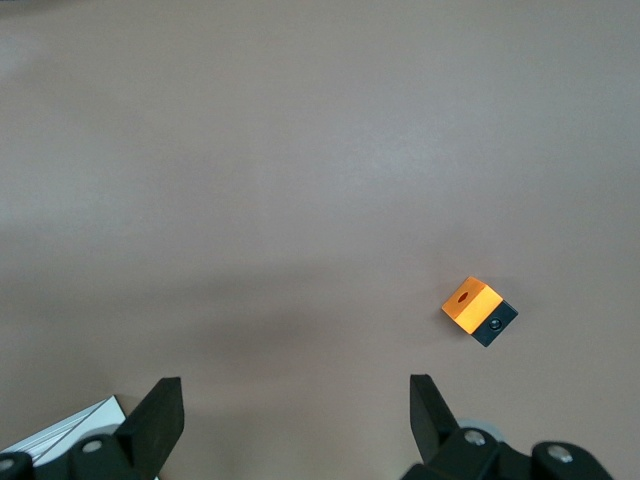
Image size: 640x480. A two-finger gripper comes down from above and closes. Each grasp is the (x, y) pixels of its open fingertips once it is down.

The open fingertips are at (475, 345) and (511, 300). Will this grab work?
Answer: Yes

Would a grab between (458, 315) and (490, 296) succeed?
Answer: No

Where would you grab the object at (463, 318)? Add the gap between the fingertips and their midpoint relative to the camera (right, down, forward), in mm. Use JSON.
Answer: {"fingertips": [[459, 331], [496, 287]], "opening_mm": 88, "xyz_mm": [238, 105, 593]}

